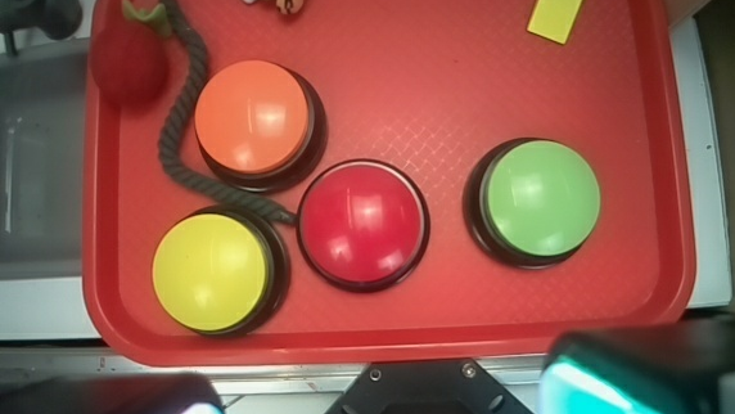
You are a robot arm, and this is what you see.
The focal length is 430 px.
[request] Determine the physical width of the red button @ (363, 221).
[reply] I'd say 78 millimeters.
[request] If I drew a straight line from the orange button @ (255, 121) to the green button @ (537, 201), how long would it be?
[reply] It's about 177 millimeters.
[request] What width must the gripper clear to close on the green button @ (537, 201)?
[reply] That'd be about 72 millimeters.
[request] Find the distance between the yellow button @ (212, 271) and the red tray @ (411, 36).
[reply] It's about 203 millimeters.
